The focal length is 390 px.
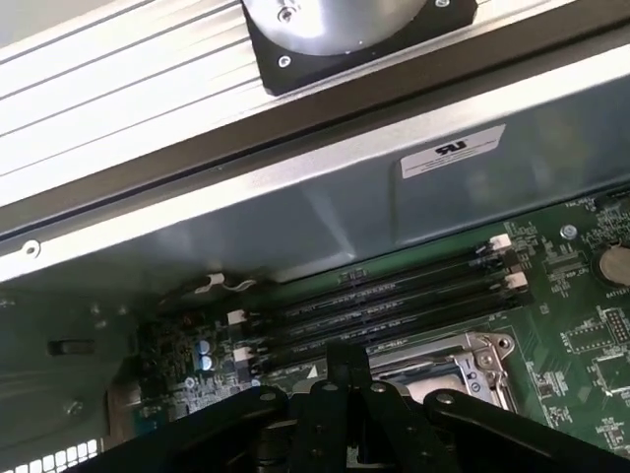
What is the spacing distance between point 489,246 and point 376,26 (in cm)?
16.8

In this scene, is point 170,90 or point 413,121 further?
point 170,90

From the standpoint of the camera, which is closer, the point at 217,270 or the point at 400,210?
the point at 400,210

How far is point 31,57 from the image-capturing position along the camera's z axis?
0.350 m

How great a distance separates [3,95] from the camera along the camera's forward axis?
34.6 cm

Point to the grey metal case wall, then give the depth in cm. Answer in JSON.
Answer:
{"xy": [294, 216], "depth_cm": 13.6}

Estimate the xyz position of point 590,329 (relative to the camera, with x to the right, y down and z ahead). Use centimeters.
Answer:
(13.9, 4.5, 19.5)

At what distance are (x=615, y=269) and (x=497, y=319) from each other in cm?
6.2

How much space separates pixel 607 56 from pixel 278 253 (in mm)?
133

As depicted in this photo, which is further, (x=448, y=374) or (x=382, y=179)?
(x=448, y=374)

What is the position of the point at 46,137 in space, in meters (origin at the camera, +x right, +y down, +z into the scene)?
(-0.230, -0.089, 0.329)

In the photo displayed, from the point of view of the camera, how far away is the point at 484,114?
3.00 inches

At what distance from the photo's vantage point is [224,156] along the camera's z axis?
0.084 meters

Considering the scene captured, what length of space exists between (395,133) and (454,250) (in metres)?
0.151

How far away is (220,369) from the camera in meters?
0.227

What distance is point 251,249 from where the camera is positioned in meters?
0.163

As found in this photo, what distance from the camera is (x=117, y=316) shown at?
191mm

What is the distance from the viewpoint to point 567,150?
0.141 meters
